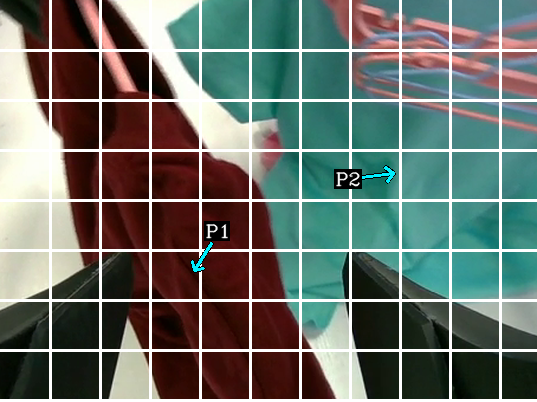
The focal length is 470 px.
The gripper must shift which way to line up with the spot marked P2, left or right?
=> right
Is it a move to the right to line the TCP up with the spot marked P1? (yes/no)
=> no
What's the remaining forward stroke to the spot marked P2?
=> 240 mm
